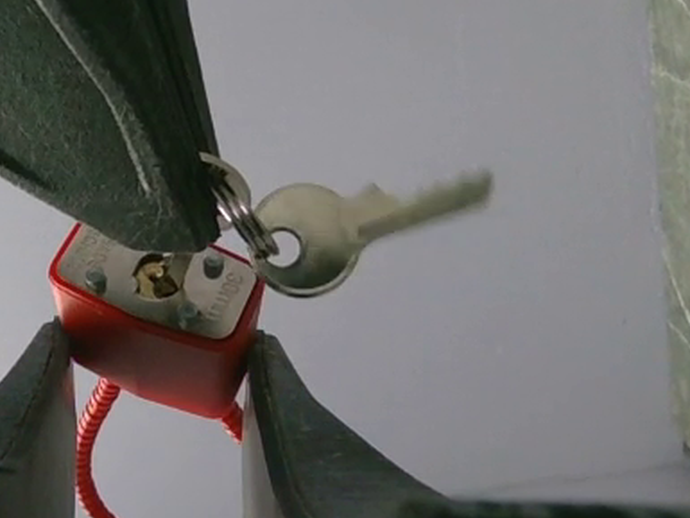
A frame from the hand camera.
Going by depth from the camera, is pixel <8, 452> the nearer one relative to pixel <669, 34>? Return a boolean.
Answer: True
Check which of pixel <343, 325> and pixel <158, 194> is farther from the camera.
Answer: Pixel <343, 325>.
Looking at this photo, would you say pixel <51, 178> is nearer to the camera than pixel <450, 257>? Return a boolean.
Answer: True
Please report the distance between the lens and pixel <594, 282>. Use cm.
Answer: About 75.0 cm.
how far between pixel <8, 452> and pixel <669, 34>
Use cm.
Answer: About 65.7 cm.
Work out how far pixel <594, 282> is from pixel <343, 325>. Use cm.
Answer: About 22.8 cm.
How far do you reckon pixel <51, 178> is from pixel <158, 194>? Use cm.
Answer: About 1.5 cm.
